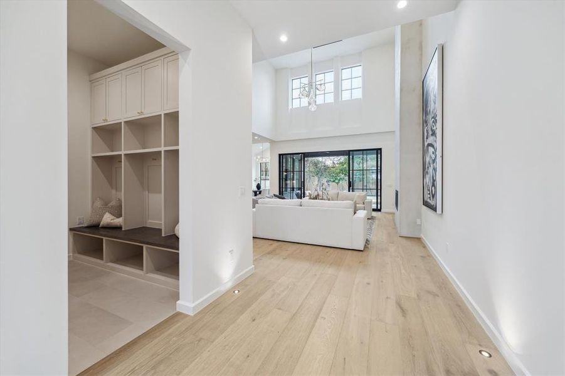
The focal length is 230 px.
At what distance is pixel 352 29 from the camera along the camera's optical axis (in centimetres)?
282

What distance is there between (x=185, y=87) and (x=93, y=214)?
2663 mm

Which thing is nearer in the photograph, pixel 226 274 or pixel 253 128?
pixel 226 274

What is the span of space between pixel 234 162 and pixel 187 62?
3.31 feet

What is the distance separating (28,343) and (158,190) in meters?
2.36

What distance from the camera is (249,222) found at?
2805 mm

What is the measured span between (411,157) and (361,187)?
474 cm

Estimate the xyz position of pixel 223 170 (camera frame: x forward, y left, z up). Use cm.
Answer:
(234, 61, 18)

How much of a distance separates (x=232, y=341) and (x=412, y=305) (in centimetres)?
162

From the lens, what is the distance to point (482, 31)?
6.03ft

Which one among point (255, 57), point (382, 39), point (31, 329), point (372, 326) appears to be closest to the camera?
point (31, 329)

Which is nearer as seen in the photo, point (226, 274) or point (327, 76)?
point (226, 274)

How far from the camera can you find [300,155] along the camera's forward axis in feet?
32.8

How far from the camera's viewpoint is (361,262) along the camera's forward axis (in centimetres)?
321

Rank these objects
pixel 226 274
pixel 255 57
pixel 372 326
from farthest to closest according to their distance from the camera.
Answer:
1. pixel 255 57
2. pixel 226 274
3. pixel 372 326

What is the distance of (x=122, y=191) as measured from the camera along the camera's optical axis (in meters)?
2.96

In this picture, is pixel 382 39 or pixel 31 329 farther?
pixel 382 39

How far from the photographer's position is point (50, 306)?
3.65 ft

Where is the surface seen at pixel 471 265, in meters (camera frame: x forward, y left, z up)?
(2.07, -1.72, -0.71)

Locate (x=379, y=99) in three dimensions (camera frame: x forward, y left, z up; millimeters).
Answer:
(8492, -3612, 3319)

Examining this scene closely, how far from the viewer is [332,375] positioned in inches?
52.5

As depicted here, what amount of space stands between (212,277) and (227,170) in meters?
1.07

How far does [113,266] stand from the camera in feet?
9.49
